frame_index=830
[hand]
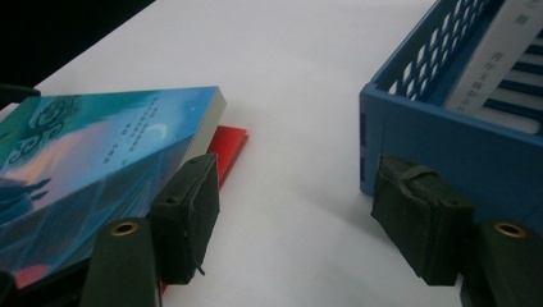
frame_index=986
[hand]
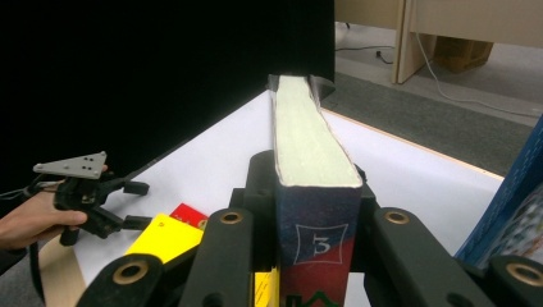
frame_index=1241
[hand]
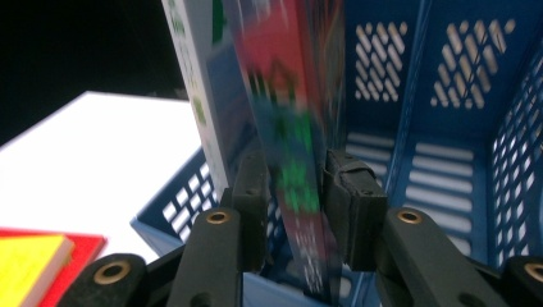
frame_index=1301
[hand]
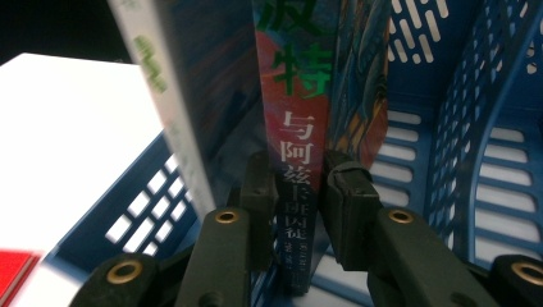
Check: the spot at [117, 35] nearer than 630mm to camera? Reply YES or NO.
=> NO
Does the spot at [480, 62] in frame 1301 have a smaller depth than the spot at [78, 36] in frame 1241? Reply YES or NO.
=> YES
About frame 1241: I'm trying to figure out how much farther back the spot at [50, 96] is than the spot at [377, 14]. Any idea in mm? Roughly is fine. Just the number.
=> 929
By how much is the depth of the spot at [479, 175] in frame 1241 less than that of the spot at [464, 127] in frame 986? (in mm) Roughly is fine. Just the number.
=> 1051
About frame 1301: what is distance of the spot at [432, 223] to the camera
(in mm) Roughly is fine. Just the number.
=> 169
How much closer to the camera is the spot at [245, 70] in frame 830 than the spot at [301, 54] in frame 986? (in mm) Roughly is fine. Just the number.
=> 1318
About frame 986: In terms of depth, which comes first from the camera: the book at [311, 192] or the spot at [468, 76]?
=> book at [311, 192]
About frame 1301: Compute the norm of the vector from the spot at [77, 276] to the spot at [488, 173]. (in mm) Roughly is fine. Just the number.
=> 280
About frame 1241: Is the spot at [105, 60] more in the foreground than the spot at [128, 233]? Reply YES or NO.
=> NO
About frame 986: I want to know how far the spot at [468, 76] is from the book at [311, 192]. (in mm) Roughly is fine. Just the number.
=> 1989
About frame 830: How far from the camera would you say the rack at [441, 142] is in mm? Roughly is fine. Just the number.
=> 112
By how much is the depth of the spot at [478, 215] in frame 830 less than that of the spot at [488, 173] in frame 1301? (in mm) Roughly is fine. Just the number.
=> 110
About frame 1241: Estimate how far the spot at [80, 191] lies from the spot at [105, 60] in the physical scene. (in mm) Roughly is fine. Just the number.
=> 1322
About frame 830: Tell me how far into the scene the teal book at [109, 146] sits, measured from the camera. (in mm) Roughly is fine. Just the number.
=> 214
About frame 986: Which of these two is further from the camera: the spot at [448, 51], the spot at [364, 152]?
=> spot at [448, 51]
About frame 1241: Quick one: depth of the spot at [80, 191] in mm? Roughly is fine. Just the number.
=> 387
